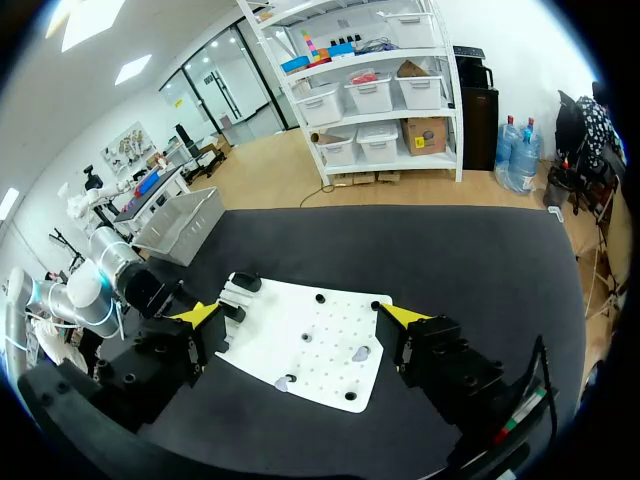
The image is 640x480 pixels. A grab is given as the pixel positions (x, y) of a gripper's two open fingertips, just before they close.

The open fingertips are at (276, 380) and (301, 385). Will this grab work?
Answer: Yes

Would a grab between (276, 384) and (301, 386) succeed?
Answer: Yes

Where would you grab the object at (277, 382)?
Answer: [[271, 378], [307, 387]]

